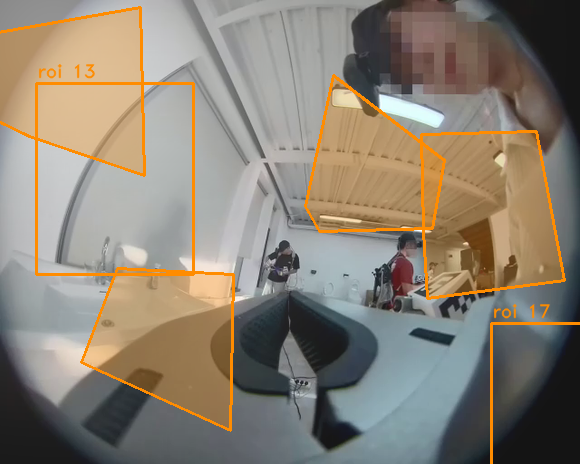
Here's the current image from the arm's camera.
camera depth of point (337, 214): 354 cm
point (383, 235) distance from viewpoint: 384 cm
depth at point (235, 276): 224 cm
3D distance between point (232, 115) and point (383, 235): 473 cm
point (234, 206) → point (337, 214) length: 272 cm
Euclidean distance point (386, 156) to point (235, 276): 311 cm
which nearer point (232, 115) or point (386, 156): Point (232, 115)
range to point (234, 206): 174 cm
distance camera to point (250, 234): 238 cm
